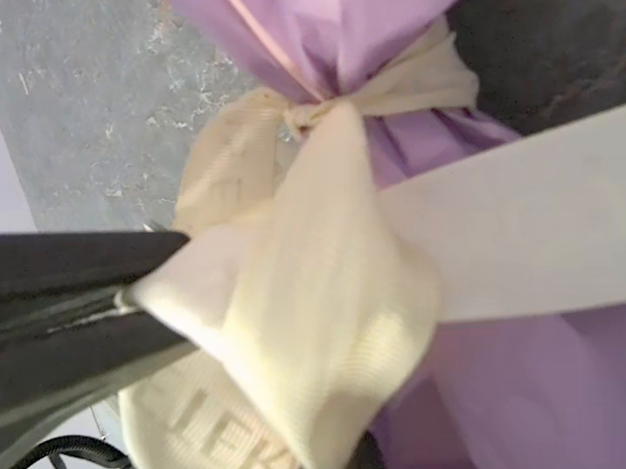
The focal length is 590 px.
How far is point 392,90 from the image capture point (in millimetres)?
98

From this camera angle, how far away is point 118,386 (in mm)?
101

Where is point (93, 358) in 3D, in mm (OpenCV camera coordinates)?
(-32, 16, 93)

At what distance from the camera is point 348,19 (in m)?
0.076

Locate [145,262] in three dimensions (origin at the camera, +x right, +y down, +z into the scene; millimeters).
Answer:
(-25, 3, 94)

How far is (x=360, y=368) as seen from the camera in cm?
7.8

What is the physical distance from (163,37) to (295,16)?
175 mm

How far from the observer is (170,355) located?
10.1cm

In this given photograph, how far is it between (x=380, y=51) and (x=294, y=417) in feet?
0.158

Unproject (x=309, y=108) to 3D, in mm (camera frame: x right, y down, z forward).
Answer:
(0, -22, 107)

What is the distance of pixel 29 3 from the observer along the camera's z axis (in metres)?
0.365

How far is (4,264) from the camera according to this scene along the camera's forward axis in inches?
3.46

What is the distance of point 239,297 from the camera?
0.079m

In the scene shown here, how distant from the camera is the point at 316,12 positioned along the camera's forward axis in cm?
7.7
